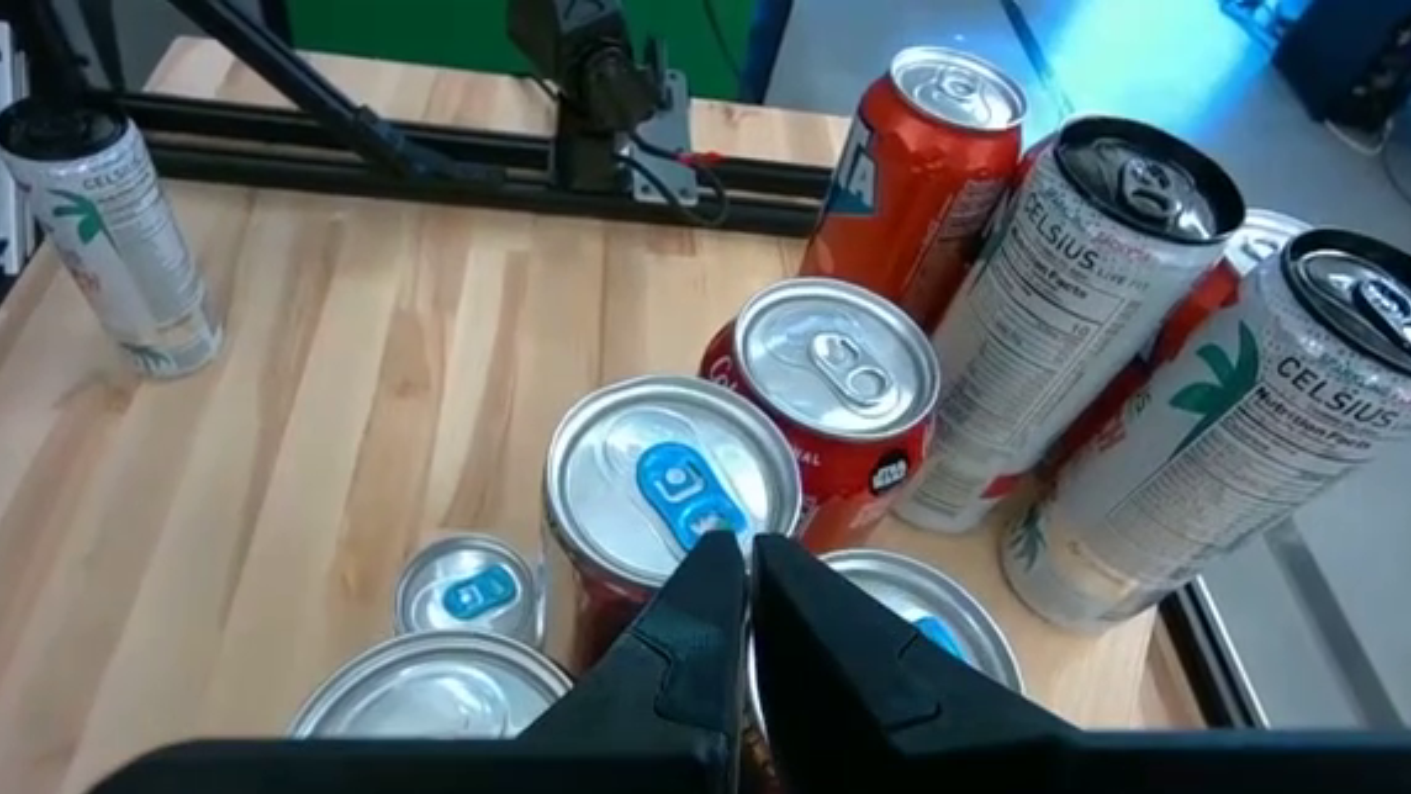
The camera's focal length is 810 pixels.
Question: If you use the red can at <820, 348> as a reference, is the dark-topped can at <1126, 210> on the left or the right in the photo?
Answer: right

Question: Which direction, right or left, gets the red can at <820, 348> over to the white-and-green can at <75, 151>?
Answer: left

Question: For reaching the dark-topped can at <1126, 210>, does the red can at <820, 348> go up or down in the picture?
Answer: up

Question: Would a robot that picked up the white-and-green can at <75, 151> and carried it to the red can at <820, 348> need to move it farther from the camera or closer to the camera?
Answer: closer

